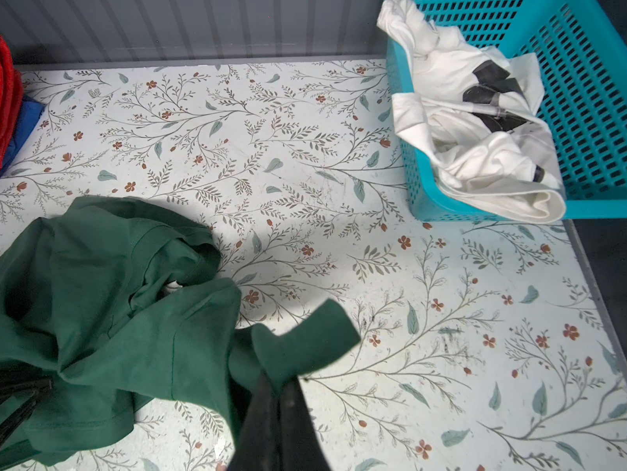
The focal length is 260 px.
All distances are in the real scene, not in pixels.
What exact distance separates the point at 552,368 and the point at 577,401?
0.03 m

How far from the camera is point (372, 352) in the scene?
0.32 metres

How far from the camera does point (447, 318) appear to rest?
0.34 m

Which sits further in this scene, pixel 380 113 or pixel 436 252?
pixel 380 113

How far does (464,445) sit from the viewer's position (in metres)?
0.29

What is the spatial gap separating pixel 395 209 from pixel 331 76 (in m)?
0.25

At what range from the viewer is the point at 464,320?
1.106 ft

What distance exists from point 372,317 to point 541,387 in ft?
0.60

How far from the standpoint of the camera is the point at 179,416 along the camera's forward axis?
0.901 feet

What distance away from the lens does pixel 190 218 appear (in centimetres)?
35.2

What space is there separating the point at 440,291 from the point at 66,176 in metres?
0.55

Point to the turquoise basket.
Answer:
(609, 102)

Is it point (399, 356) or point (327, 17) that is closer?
point (399, 356)

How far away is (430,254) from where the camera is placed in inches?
14.25

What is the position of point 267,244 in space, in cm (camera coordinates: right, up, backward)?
(-6.5, -1.1, -34.8)

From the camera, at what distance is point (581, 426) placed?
1.019ft

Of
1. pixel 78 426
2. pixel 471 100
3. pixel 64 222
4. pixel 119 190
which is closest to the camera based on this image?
pixel 78 426

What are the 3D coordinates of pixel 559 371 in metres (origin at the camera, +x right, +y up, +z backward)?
(0.262, -0.138, -0.327)
